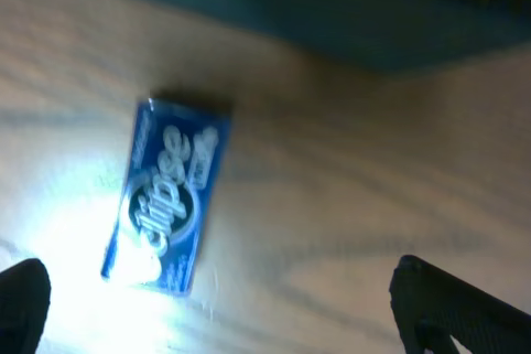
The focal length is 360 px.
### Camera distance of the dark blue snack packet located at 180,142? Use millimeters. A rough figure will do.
142mm

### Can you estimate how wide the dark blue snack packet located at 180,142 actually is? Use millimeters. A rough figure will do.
34mm

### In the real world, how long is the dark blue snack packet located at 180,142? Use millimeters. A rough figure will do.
76mm

